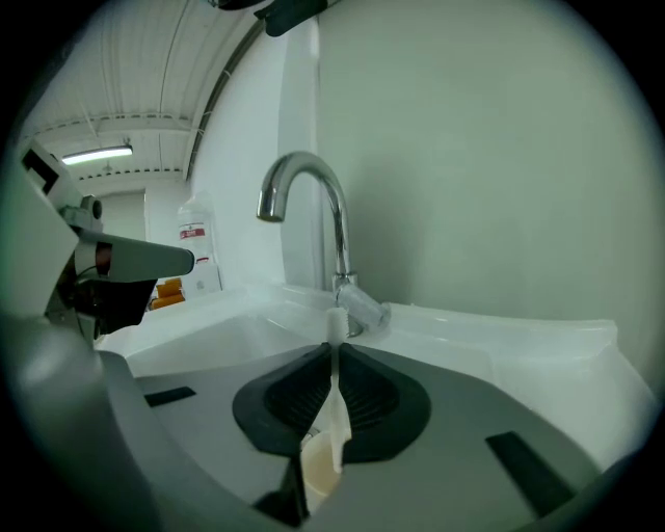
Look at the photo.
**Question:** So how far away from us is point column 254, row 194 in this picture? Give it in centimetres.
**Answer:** It's roughly 51 centimetres from the lens.

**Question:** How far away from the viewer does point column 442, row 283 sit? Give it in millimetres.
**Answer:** 337 millimetres or so.

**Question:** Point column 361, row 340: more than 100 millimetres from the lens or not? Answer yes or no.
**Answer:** Yes.

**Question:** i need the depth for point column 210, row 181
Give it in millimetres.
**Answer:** Depth: 983 millimetres.

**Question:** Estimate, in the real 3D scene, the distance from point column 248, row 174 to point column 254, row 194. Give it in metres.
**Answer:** I get 0.11 metres.

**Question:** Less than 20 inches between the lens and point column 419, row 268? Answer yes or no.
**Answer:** Yes.

